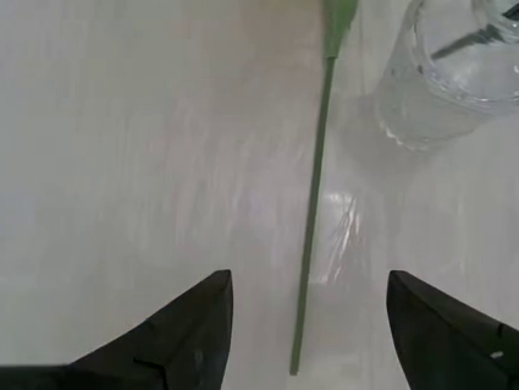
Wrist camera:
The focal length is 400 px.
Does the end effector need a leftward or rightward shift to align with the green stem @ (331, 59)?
Right, no doubt.
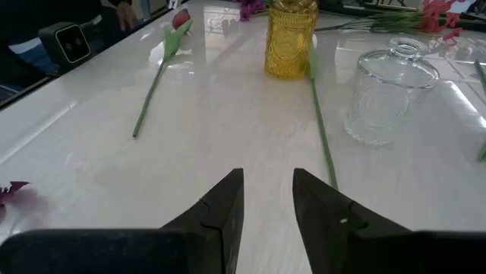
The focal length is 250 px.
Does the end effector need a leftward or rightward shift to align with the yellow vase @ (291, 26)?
Right, no doubt.
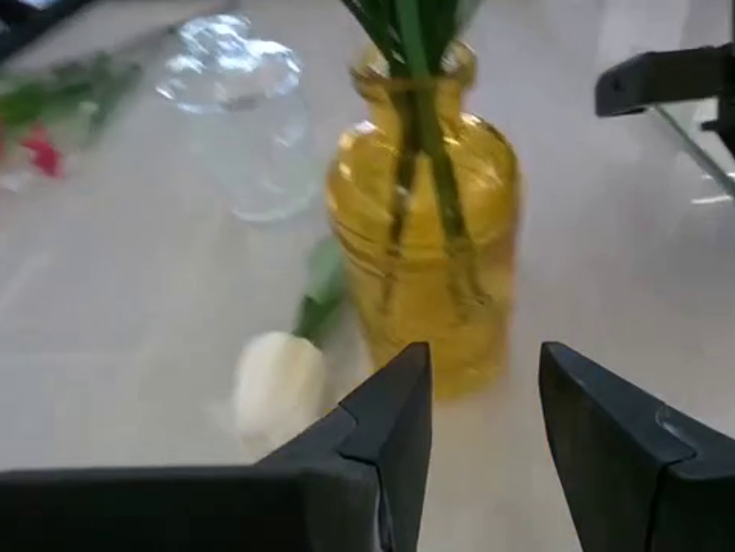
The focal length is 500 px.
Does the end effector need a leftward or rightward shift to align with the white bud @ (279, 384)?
Left, no doubt.
